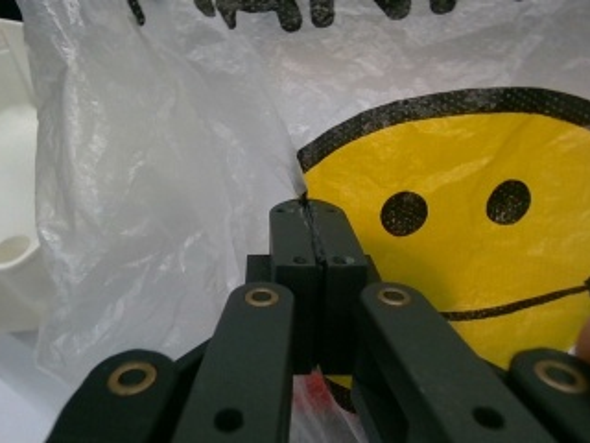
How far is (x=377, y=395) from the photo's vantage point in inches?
2.92

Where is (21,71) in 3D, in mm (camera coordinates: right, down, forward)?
(-266, -146, 378)

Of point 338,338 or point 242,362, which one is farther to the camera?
point 338,338

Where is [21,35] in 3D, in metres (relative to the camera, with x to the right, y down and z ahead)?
(-0.249, -0.169, 0.353)

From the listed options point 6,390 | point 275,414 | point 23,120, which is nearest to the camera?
point 275,414

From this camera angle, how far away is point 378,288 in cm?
7.6

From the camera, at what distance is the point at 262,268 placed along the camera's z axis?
0.307ft

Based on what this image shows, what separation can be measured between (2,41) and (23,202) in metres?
0.18

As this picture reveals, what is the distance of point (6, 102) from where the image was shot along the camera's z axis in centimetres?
38.8

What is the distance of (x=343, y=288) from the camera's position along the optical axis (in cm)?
8.1

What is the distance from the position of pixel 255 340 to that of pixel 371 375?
2.6 centimetres

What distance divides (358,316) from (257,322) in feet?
0.06

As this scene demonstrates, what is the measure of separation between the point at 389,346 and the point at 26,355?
8.82 inches

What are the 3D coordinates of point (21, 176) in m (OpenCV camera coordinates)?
(-0.227, -0.037, 0.322)

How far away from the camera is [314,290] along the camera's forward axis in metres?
0.08

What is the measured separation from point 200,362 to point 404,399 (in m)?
0.03

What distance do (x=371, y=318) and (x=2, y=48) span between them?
44.9 cm

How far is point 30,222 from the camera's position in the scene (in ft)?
0.93

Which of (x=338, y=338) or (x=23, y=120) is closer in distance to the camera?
(x=338, y=338)

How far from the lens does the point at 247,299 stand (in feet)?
0.24

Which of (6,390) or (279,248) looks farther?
(6,390)

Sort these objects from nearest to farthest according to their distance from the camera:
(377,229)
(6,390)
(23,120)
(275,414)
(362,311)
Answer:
(275,414)
(362,311)
(377,229)
(6,390)
(23,120)

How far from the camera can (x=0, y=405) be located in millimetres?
192
